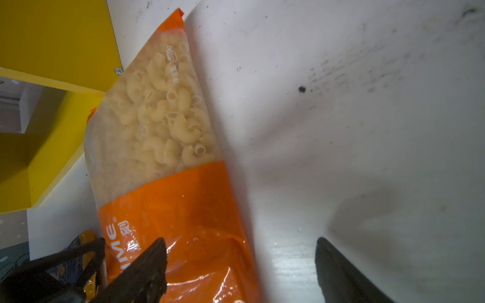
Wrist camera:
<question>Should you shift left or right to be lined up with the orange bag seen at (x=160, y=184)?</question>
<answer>left</answer>
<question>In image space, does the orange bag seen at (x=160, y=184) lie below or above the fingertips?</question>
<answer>above</answer>
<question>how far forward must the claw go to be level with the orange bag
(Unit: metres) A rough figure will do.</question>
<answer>0.04</answer>
